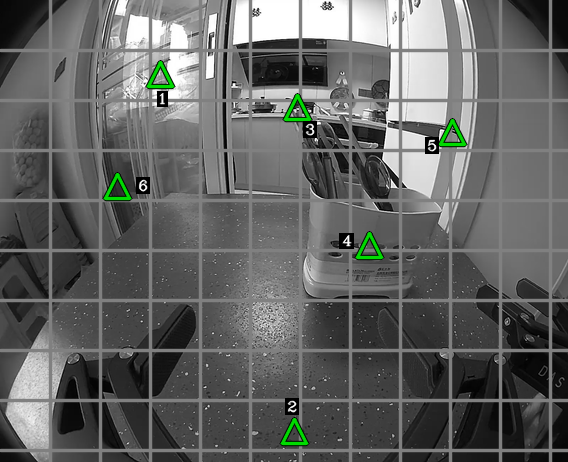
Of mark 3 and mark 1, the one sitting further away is mark 3.
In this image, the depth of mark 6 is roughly 0.774 metres.
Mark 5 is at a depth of 0.435 metres.
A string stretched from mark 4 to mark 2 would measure 0.199 metres.
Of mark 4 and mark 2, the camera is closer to mark 2.
